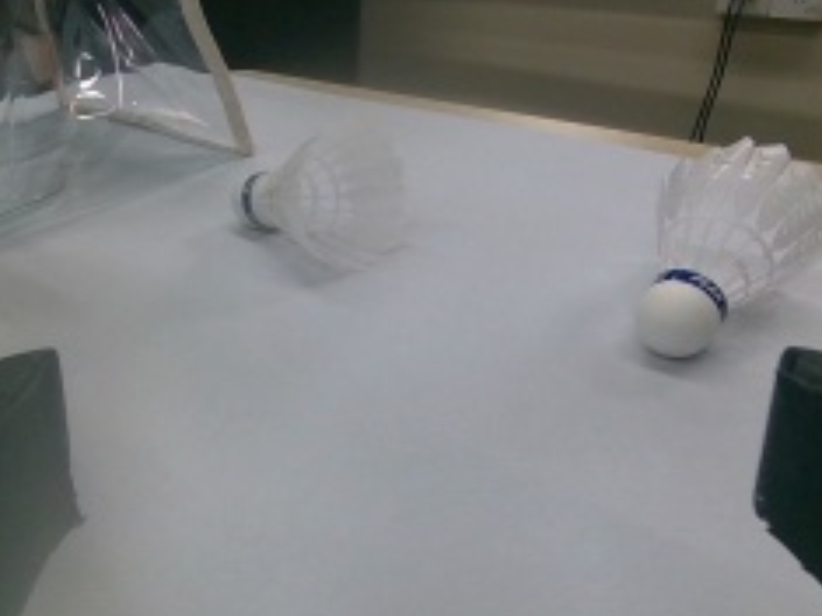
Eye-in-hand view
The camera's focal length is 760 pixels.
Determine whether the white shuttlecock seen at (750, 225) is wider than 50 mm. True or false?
true

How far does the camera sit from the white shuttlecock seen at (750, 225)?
255 mm, roughly.

